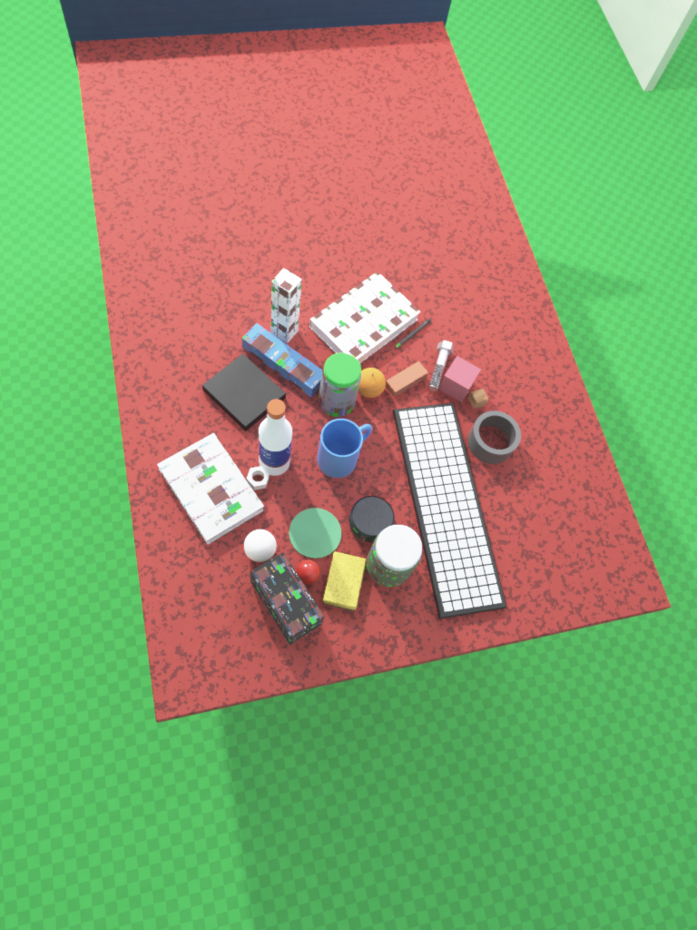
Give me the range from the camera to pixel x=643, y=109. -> 315 cm
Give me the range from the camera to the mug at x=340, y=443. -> 147 cm
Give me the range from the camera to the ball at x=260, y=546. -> 131 cm
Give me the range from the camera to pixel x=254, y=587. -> 133 cm
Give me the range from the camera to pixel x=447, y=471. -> 145 cm
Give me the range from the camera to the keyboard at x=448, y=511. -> 142 cm
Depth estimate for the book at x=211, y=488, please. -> 138 cm
